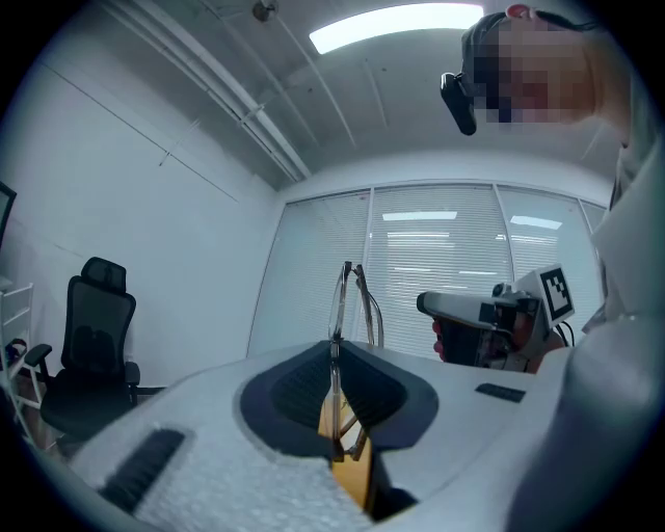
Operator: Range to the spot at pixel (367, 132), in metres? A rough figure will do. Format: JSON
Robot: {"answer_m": 1.8}
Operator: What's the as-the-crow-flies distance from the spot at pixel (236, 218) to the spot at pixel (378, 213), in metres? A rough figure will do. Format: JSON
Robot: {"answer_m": 1.5}
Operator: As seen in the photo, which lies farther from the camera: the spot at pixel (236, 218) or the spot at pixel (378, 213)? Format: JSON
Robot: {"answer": "spot at pixel (236, 218)"}
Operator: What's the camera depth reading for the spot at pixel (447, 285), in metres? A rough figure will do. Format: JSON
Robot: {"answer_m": 0.9}
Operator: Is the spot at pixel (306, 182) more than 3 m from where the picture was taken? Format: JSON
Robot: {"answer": false}
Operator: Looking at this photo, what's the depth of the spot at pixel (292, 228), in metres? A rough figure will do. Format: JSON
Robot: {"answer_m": 1.7}
